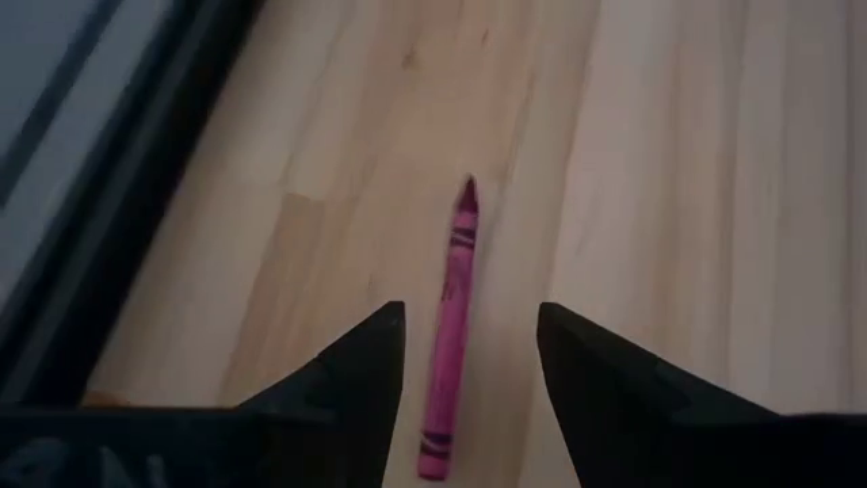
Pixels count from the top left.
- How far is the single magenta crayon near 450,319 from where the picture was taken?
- 133 mm.
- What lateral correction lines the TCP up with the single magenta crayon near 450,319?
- Left 6 mm.
